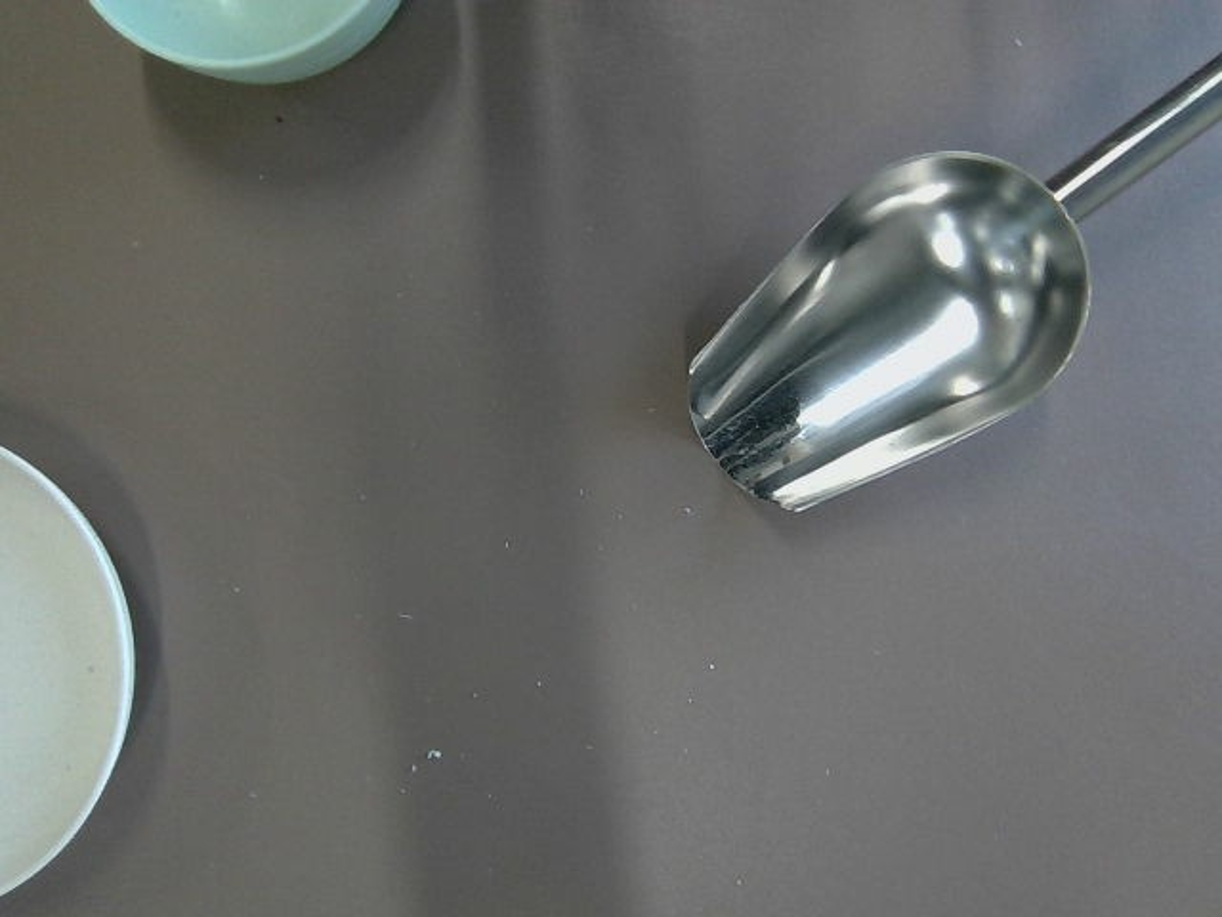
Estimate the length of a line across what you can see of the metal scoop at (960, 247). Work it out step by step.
True span: about 9.3 cm
Opposite edges: (917, 160), (1034, 394)
Span in pixels = sqrt((1034 - 917)^2 + (394 - 160)^2) = 262 px
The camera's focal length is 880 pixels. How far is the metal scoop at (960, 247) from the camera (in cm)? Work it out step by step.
Distance = focal length * true span / span in pixels = 880 * 9.3 / 262 = 31.2 cm
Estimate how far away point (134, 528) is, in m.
0.373
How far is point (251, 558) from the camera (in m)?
0.370
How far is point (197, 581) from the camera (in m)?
0.371
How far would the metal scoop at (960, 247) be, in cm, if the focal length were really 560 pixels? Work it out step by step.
Distance = focal length * true span / span in pixels = 560 * 9.3 / 262 = 19.9 cm
